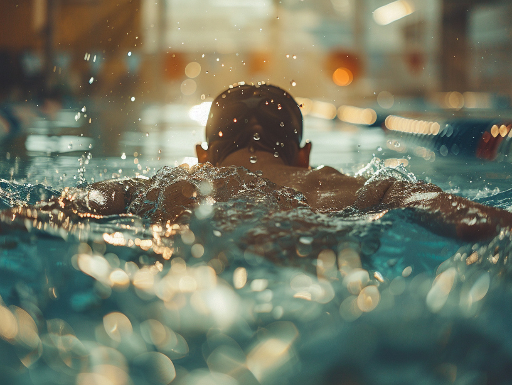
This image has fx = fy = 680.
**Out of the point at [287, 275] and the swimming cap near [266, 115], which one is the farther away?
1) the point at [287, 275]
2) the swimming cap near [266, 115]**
2)

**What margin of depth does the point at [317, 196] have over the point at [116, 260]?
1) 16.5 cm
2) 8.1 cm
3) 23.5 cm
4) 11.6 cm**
3)

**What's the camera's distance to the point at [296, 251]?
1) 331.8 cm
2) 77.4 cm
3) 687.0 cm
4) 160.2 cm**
2)

